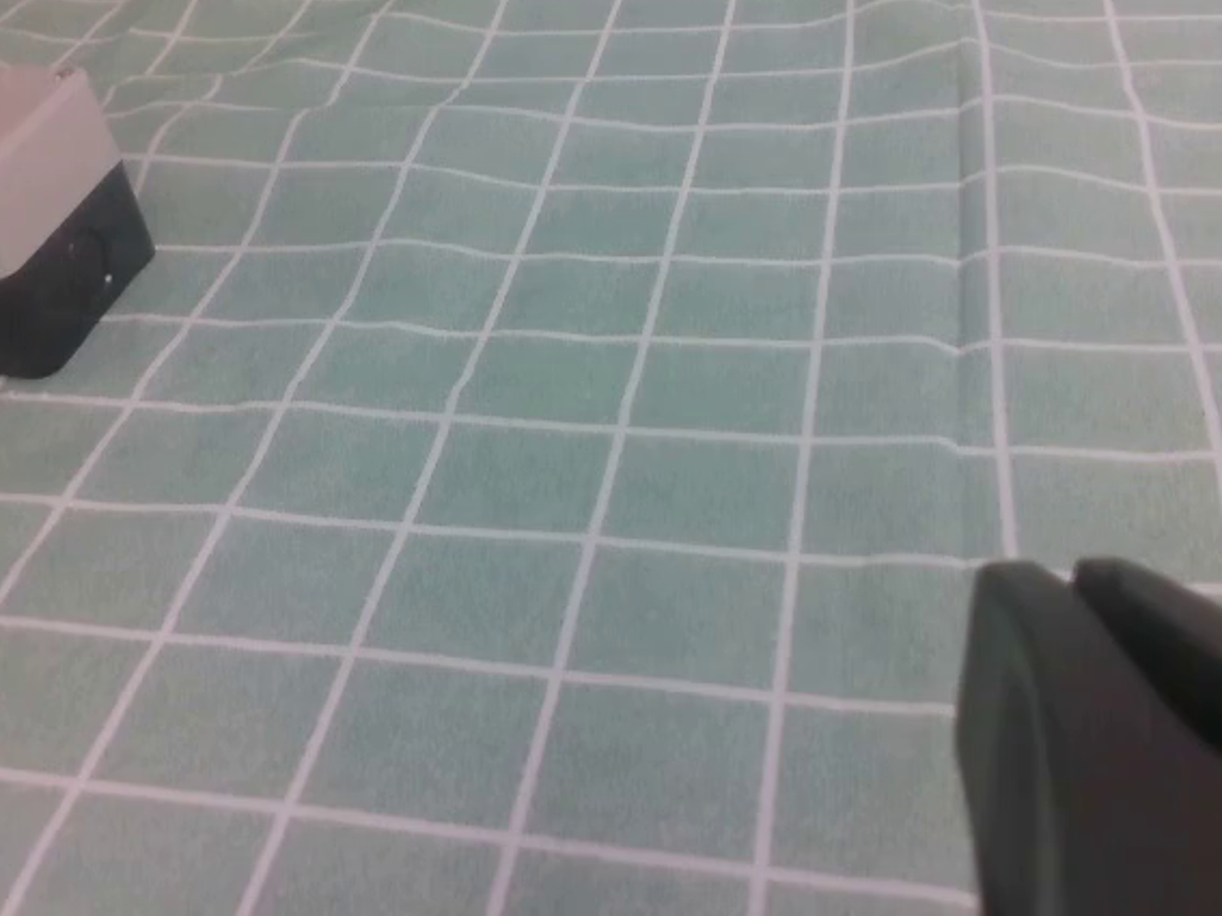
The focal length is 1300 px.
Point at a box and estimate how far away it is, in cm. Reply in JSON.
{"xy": [7, 205], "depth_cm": 36.3}
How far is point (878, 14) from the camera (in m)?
0.50
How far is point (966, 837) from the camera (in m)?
0.24
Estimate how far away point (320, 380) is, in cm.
37.1
